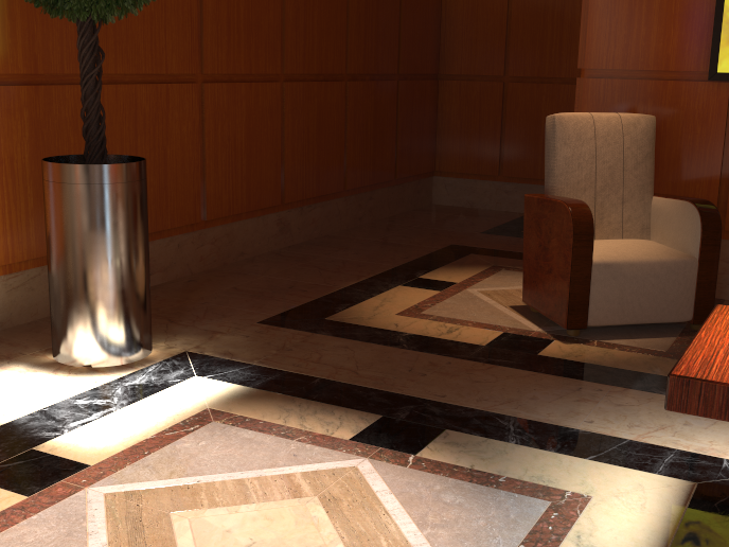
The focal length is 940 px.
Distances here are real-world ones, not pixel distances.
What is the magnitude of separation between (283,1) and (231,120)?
88cm

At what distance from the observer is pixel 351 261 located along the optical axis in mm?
5687

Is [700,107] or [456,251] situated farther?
[456,251]

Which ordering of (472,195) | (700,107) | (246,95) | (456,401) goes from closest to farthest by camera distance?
(456,401), (700,107), (246,95), (472,195)

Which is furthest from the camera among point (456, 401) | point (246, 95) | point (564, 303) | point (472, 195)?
point (472, 195)

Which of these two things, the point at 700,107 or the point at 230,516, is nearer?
the point at 230,516

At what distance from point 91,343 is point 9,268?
734 mm

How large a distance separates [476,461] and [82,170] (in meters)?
1.79

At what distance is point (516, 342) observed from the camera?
13.4ft

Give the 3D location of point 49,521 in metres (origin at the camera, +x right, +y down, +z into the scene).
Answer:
(-0.82, 0.64, 2.44)

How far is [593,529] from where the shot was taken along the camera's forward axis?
2450 mm

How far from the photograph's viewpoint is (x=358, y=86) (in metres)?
6.60

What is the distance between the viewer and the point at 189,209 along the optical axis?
5.10 m

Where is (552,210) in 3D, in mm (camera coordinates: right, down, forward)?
(853, -286, 4246)

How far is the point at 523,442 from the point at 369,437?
0.50 m

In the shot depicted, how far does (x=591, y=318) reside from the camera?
417 centimetres

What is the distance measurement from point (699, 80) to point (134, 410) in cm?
330

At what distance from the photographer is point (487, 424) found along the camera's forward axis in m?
3.15

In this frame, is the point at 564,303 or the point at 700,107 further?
the point at 700,107

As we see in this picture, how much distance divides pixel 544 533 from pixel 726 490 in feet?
2.10

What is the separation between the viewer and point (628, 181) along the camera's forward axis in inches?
178

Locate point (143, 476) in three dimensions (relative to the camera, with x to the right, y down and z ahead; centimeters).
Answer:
(-64, 59, 271)

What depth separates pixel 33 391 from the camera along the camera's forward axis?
338 cm
